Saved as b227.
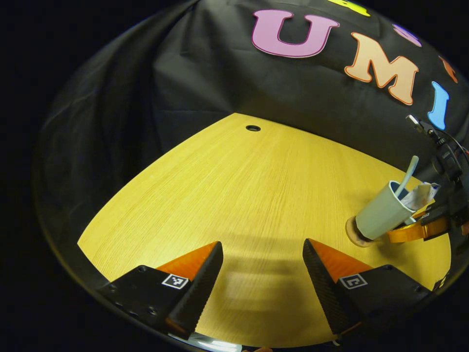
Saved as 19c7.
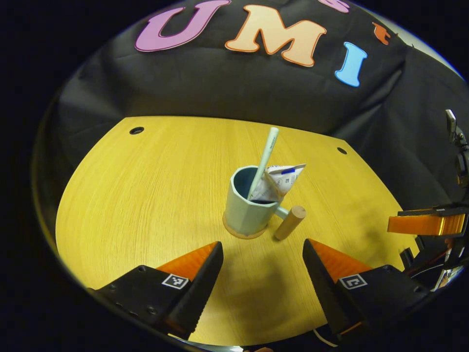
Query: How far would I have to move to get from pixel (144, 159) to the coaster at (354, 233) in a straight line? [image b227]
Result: 86 centimeters
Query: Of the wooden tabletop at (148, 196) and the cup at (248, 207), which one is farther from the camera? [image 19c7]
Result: The wooden tabletop
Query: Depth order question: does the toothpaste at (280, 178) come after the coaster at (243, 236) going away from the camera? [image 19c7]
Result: No
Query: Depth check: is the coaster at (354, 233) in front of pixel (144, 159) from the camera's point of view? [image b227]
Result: Yes
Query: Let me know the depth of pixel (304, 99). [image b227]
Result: 46 centimeters
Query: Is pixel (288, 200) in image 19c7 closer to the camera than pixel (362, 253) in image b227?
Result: No
